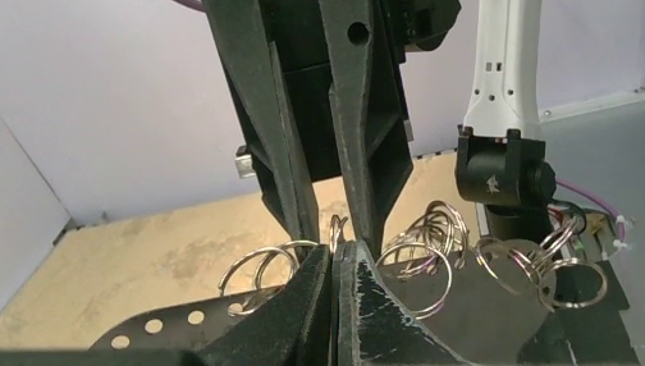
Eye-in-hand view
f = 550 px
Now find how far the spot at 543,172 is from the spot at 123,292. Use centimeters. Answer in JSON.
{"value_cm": 58.7}

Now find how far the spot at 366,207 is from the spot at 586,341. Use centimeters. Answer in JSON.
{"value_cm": 39.5}

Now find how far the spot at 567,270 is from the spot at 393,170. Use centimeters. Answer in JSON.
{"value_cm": 40.2}

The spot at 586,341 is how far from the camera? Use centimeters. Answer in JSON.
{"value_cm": 47.2}

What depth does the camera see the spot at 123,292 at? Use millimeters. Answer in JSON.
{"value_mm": 794}

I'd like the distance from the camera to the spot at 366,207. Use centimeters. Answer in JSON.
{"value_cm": 17.2}

